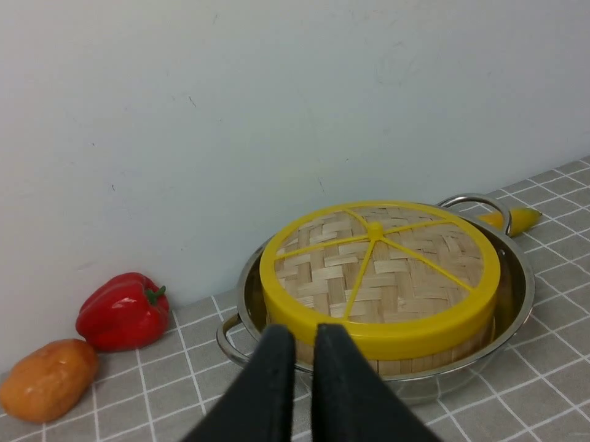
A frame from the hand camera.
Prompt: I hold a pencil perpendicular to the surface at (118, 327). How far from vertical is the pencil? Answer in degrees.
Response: 78

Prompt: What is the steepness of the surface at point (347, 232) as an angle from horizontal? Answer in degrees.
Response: 9

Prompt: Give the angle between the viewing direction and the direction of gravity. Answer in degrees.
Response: 61

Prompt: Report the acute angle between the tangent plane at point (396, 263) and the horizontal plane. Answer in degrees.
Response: 13

